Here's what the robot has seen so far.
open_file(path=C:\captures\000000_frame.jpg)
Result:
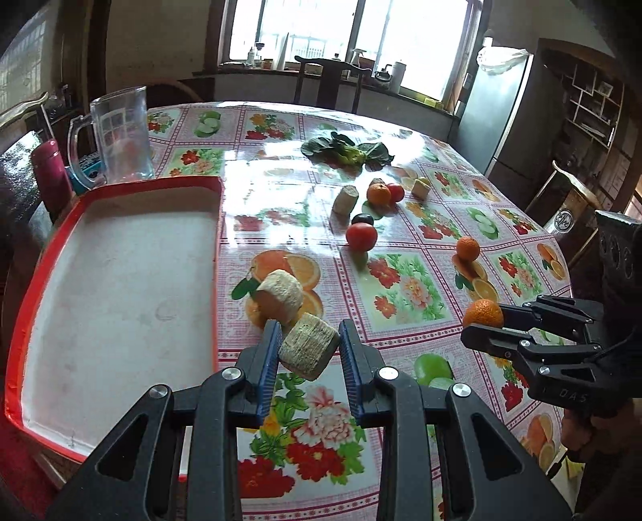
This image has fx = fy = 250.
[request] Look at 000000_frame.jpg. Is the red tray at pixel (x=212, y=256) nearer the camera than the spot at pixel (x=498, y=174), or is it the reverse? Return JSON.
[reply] {"estimate": "red tray at pixel (x=212, y=256)"}
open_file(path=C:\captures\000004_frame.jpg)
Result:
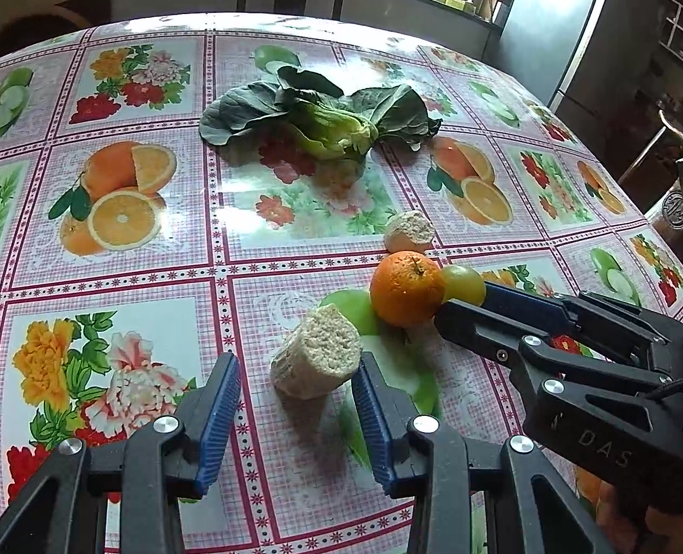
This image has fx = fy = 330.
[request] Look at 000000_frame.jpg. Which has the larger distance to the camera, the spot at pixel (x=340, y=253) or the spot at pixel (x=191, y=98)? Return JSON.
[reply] {"estimate": "spot at pixel (x=191, y=98)"}
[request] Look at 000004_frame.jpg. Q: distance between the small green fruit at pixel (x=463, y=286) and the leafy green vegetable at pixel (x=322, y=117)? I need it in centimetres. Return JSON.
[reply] {"estimate_cm": 13.0}
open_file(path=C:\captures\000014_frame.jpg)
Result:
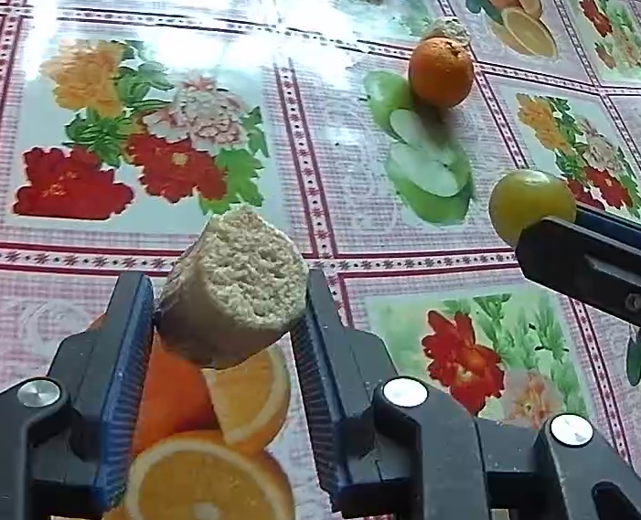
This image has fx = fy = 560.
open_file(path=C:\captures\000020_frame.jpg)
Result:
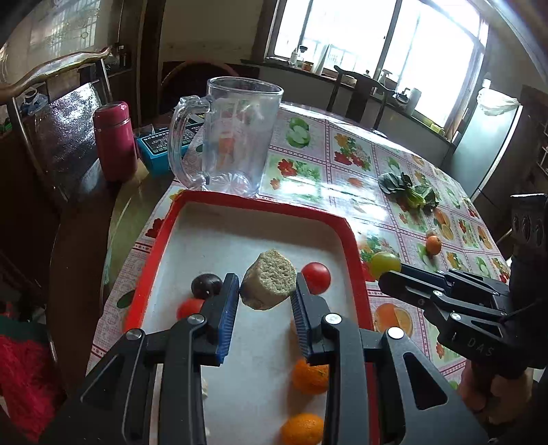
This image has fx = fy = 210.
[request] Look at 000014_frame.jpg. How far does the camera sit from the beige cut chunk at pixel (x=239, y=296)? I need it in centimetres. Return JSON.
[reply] {"estimate_cm": 10.1}
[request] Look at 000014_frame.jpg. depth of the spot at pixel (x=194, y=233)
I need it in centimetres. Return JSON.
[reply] {"estimate_cm": 18.9}
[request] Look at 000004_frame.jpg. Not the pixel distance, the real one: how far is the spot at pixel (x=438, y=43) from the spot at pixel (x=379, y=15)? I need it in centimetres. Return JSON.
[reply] {"estimate_cm": 33.1}
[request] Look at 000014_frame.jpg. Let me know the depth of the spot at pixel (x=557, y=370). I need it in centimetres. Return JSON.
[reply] {"estimate_cm": 22.1}
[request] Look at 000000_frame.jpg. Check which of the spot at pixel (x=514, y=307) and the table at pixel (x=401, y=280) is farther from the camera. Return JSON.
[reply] {"estimate": "table at pixel (x=401, y=280)"}
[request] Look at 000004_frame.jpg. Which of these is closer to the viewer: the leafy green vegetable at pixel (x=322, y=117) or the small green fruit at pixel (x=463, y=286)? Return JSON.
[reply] {"estimate": "small green fruit"}
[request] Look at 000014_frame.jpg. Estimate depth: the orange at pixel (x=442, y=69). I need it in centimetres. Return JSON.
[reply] {"estimate_cm": 25.3}
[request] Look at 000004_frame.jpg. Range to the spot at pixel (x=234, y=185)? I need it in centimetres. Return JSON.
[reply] {"estimate_cm": 17.9}
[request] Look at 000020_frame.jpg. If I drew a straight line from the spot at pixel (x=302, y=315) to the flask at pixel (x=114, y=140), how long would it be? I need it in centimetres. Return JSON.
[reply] {"estimate_cm": 34.6}
